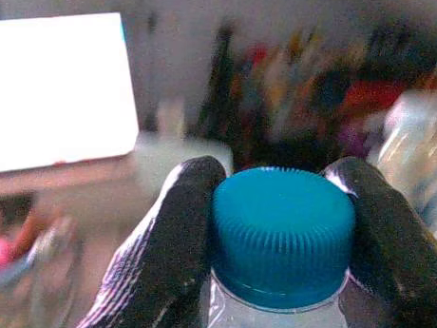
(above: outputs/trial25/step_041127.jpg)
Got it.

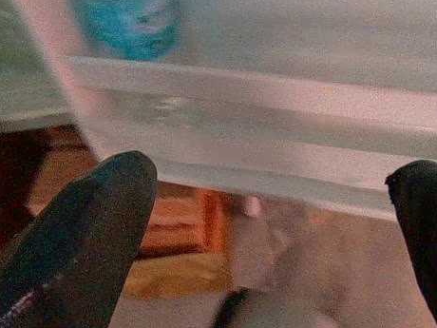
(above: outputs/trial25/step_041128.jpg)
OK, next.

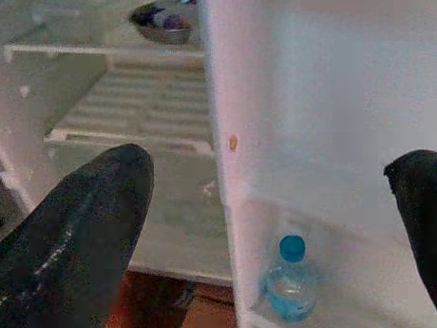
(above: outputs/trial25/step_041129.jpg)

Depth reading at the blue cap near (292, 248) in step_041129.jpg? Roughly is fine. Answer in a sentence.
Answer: The estimated depth of the blue cap near (292, 248) in step_041129.jpg from the camera is 44 centimetres.
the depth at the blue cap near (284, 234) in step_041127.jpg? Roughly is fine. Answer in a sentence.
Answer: From where the picture was taken, the blue cap near (284, 234) in step_041127.jpg is about 7 centimetres away.
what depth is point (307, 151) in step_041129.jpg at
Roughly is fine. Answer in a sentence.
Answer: Relative to the camera, point (307, 151) in step_041129.jpg sits at a depth of 35 centimetres.
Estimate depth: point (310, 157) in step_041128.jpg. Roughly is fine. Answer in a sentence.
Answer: Looking through the camera, point (310, 157) in step_041128.jpg is about 24 centimetres away.
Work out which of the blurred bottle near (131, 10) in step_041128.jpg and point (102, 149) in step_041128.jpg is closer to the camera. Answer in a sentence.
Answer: Checking the blurred bottle near (131, 10) in step_041128.jpg against point (102, 149) in step_041128.jpg, the one with less depth is the blurred bottle near (131, 10) in step_041128.jpg.
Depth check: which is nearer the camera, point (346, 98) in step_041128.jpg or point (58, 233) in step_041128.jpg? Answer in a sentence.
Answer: Looking at point (346, 98) in step_041128.jpg and point (58, 233) in step_041128.jpg, the camera sits closer to point (58, 233) in step_041128.jpg.
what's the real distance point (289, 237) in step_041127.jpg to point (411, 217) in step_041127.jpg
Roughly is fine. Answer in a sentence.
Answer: The distance separating point (289, 237) in step_041127.jpg and point (411, 217) in step_041127.jpg is roughly 2 centimetres.
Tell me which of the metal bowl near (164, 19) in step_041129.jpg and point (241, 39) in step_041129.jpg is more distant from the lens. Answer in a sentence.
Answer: Of the metal bowl near (164, 19) in step_041129.jpg and point (241, 39) in step_041129.jpg, the camera is farther from the metal bowl near (164, 19) in step_041129.jpg.
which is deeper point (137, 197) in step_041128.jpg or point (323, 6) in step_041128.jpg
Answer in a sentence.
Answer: Of point (137, 197) in step_041128.jpg and point (323, 6) in step_041128.jpg, the camera is farther from point (323, 6) in step_041128.jpg.
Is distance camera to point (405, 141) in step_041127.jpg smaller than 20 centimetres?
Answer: no
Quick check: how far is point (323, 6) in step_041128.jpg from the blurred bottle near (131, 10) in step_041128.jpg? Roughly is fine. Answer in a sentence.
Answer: The distance from point (323, 6) in step_041128.jpg to the blurred bottle near (131, 10) in step_041128.jpg is 13 centimetres.
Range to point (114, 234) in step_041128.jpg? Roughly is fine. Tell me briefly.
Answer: Point (114, 234) in step_041128.jpg is at a depth of 8 centimetres.
